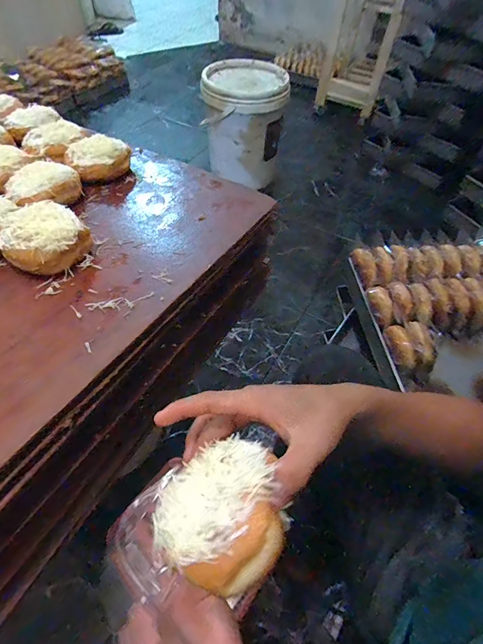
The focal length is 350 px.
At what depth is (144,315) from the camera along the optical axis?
0.362m

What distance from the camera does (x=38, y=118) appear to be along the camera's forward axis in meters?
0.568

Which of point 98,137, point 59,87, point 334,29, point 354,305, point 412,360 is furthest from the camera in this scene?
point 334,29

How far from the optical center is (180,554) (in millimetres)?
197

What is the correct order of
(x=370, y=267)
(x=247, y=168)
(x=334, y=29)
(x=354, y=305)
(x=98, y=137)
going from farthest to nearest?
(x=334, y=29)
(x=247, y=168)
(x=354, y=305)
(x=370, y=267)
(x=98, y=137)

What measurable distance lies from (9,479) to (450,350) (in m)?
0.734

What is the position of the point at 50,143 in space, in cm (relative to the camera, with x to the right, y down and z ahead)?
(-28.2, -26.4, 51.6)

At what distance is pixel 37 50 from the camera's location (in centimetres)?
190.6

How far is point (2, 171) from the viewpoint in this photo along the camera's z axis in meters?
0.474

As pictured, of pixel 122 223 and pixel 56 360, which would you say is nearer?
pixel 56 360

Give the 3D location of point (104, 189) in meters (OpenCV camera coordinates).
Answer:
(-0.198, -0.192, 0.507)

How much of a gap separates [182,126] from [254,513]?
1.937 metres

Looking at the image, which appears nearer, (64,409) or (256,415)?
(256,415)

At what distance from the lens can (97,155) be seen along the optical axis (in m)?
0.499

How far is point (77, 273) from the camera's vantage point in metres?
0.397

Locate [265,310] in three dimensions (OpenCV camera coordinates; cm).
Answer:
(6.9, -3.3, 101.7)

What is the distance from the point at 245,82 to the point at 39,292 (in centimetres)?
119.9

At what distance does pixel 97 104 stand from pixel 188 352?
5.605ft

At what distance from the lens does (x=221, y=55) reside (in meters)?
2.195

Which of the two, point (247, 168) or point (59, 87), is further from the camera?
point (59, 87)

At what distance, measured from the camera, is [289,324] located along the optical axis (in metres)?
1.002

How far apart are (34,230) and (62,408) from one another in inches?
7.72

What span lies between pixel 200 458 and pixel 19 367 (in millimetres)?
196
